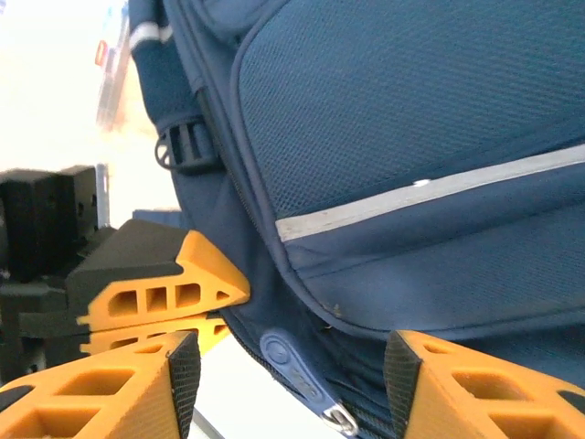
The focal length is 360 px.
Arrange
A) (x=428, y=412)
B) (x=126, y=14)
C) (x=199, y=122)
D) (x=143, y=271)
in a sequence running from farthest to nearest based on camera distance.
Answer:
(x=126, y=14), (x=199, y=122), (x=143, y=271), (x=428, y=412)

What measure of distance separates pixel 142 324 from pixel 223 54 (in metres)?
0.141

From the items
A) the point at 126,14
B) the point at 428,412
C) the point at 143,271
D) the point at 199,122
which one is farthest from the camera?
the point at 126,14

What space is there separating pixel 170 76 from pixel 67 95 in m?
0.237

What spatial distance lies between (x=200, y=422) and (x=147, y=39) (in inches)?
11.38

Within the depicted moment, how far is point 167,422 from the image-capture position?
0.239 ft

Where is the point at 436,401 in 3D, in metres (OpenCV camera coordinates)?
(0.025, 0.032, 0.063)

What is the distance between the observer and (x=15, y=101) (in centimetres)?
43.6

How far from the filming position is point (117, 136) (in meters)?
0.339

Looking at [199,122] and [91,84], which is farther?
[91,84]

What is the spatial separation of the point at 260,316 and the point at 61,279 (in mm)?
80

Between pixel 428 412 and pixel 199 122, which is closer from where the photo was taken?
pixel 428 412

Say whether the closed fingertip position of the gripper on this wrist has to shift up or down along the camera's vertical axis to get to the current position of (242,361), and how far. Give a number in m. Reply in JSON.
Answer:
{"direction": "down", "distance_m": 0.072}

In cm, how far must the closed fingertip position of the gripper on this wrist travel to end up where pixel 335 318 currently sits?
4.8

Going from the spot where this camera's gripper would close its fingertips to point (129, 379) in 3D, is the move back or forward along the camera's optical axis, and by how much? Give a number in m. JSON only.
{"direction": "back", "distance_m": 0.023}

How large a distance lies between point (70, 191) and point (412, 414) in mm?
149

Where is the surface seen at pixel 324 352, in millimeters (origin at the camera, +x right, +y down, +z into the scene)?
(13, 57, 152)

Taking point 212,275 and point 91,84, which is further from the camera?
point 91,84

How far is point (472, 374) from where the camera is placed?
2.81 inches

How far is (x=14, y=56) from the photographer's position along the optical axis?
0.436 metres

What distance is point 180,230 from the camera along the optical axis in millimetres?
169

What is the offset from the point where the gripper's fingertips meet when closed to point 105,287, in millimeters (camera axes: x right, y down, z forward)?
(-72, -10, 39)

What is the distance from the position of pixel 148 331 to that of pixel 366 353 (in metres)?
0.086

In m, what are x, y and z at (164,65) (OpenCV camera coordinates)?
(-0.082, -0.096, 0.222)

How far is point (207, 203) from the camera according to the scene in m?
0.199

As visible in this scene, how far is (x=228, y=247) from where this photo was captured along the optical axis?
0.184 meters

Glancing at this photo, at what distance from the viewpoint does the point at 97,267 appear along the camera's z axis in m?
0.133
